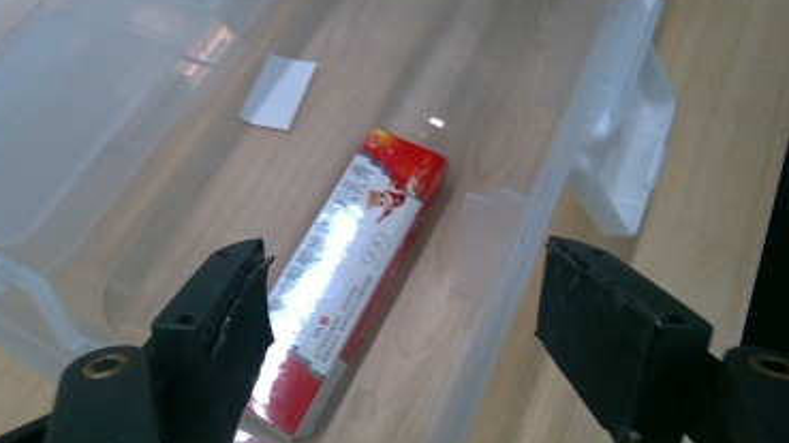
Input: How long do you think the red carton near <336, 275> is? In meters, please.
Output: Around 0.139 m long.
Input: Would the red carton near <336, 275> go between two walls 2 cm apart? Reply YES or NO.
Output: NO
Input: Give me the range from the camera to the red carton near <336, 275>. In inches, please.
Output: The camera is 7.9 in from the red carton near <336, 275>.
